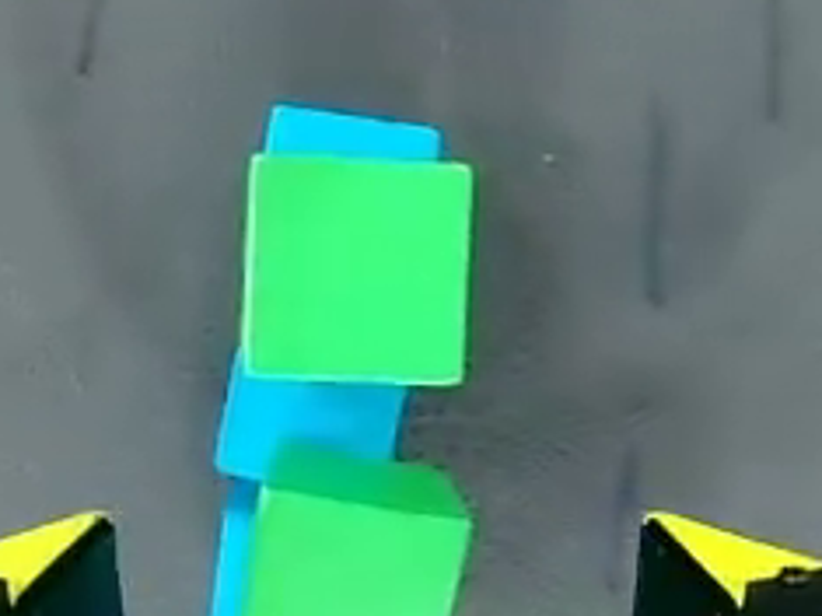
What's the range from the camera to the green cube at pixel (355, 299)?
about 9.7 centimetres
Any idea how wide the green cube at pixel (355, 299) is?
about 2.9 centimetres
